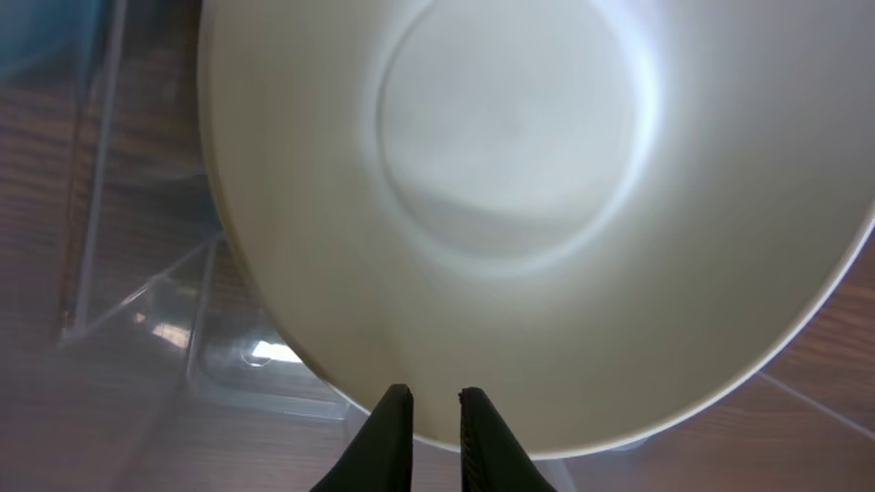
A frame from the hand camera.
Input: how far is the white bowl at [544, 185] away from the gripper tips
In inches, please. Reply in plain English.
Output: It measures 4.1 in.
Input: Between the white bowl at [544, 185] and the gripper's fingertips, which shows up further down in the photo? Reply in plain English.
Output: The gripper's fingertips are further down in the photo.
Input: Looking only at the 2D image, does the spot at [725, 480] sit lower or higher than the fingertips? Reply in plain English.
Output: The spot at [725, 480] is lower in the 2D image.
